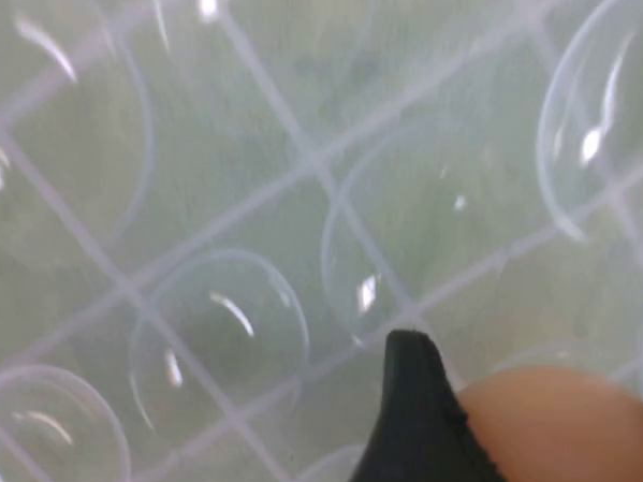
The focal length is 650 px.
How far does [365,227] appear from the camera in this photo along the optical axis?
0.143 meters

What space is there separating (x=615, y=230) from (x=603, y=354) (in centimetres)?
3.0

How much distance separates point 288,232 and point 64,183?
0.157 feet

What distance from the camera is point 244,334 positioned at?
150 millimetres

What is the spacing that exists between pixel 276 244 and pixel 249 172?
1.7cm

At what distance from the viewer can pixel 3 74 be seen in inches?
5.12

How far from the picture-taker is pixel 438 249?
0.475 feet

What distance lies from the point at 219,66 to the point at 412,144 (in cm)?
4.3

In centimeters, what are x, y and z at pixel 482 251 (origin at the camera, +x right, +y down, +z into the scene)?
(3.6, 0.2, 14.5)

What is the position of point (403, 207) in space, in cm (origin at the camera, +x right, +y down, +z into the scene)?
(1.8, -0.7, 14.2)

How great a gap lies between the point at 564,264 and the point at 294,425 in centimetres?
7.3

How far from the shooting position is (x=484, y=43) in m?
0.131

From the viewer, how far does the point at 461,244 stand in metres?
0.144

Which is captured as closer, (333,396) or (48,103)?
(48,103)

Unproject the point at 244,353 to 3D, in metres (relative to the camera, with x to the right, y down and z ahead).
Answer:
(-0.018, 0.026, 0.152)

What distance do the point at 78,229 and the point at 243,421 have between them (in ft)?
0.194

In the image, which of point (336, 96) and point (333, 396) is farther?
point (333, 396)

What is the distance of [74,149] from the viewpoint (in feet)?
0.444

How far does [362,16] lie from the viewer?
5.07 inches

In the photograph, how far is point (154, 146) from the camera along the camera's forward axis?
0.136 meters
